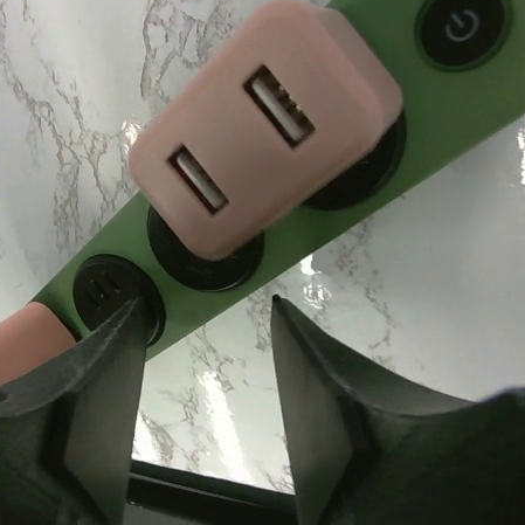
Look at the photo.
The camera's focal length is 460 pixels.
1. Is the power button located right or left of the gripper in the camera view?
Right.
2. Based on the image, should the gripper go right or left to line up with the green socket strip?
Right.
